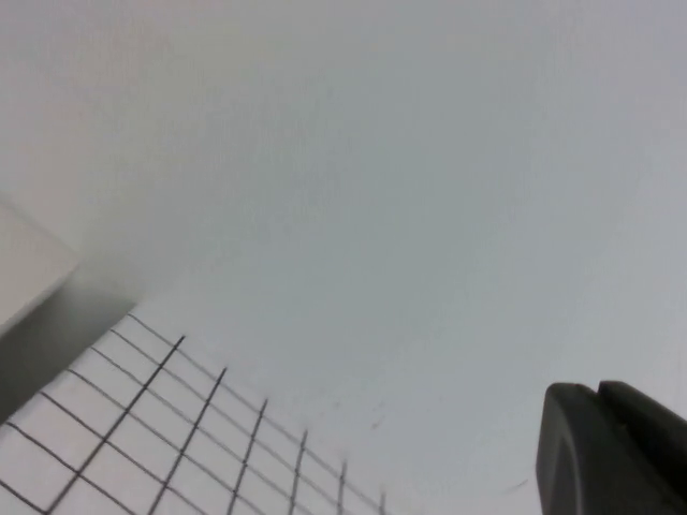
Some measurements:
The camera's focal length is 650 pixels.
Input: How far is the wall at 375,161 from where the picture was taken? I need it in cm. Answer in JSON.
Output: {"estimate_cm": 56.8}
Input: depth of the spot at 187,38
I need it in cm. Answer in JSON.
Output: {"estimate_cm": 56.2}
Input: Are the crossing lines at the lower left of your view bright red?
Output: No, the crossing lines are dark, close to black.
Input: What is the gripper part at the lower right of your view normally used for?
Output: It is normally used for grasping and holding objects.
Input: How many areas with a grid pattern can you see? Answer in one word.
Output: One
